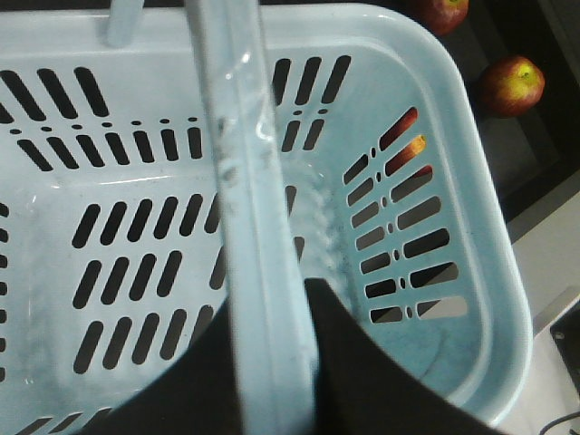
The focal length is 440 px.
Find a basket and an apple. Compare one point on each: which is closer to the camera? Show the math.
Basket: pixel (113, 272), depth ~ 31.4 cm
Apple: pixel (510, 85), depth ~ 56.4 cm
Comparison: 31.4 < 56.4
Closer: basket
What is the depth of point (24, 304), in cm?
30.0
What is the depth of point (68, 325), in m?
0.302
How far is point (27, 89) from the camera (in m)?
0.225
